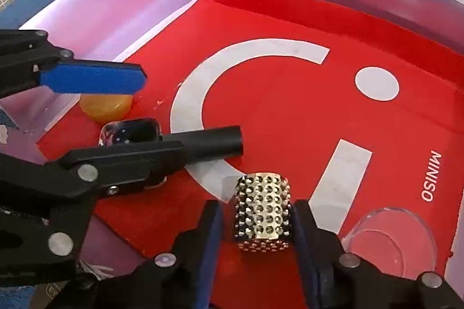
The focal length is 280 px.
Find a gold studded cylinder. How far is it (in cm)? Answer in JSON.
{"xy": [263, 211], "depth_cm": 11.3}
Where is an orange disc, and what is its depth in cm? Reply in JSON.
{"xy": [106, 105], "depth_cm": 15.6}
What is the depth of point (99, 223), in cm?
13.1
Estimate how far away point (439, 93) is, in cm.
17.5
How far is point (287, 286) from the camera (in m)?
0.11
